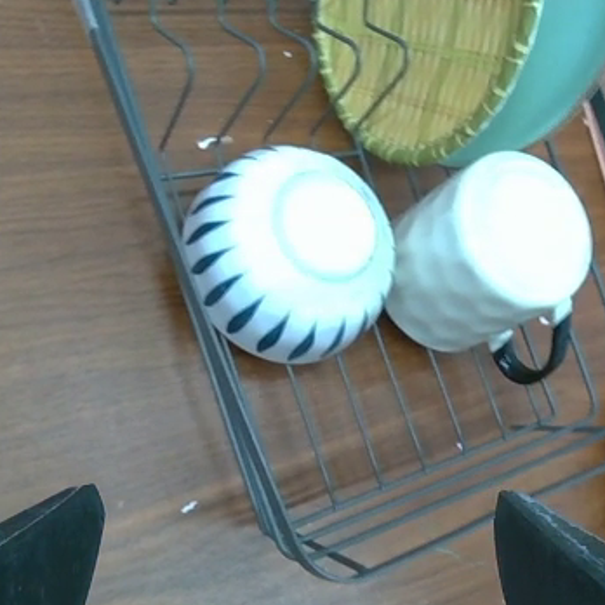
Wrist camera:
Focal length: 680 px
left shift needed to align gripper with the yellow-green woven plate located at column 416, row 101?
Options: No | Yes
No
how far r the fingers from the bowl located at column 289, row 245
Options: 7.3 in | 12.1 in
7.3 in
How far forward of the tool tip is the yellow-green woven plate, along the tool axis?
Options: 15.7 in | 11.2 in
11.2 in
